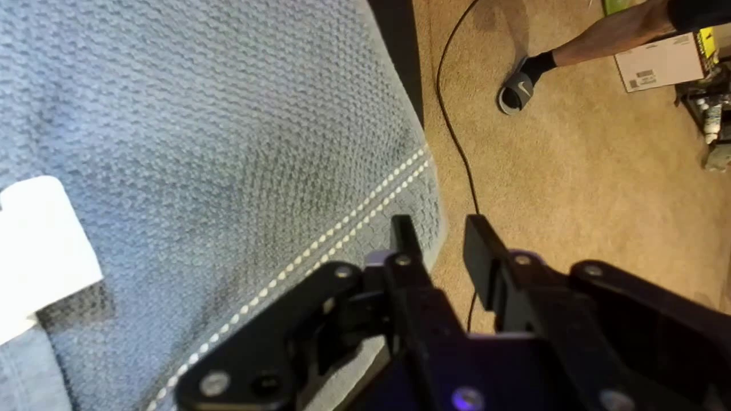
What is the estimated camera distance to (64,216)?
0.412ft

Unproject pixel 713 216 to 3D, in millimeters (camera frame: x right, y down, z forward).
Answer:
(2406, 70, 2923)

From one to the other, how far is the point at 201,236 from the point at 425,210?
0.131m

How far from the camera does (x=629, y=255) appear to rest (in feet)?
7.153

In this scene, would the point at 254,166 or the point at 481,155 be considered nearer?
the point at 254,166

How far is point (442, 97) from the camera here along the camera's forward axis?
4.402 feet

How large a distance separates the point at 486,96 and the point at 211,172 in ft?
4.673

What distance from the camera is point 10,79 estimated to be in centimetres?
13.8

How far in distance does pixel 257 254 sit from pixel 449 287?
1.286 metres

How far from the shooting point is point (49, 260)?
12.3 cm

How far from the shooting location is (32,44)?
5.69 inches

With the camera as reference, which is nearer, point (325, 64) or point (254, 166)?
point (254, 166)

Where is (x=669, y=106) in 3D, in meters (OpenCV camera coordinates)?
(1.757, -0.585, 2.445)

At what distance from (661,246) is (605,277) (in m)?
2.817

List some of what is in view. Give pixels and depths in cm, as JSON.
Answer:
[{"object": "stitching", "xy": [314, 245], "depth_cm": 21.3}, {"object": "floor", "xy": [594, 193], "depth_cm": 194.7}]

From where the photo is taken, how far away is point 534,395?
80 millimetres

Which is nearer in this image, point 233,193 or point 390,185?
point 233,193

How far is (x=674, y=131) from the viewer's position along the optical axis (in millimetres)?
2496
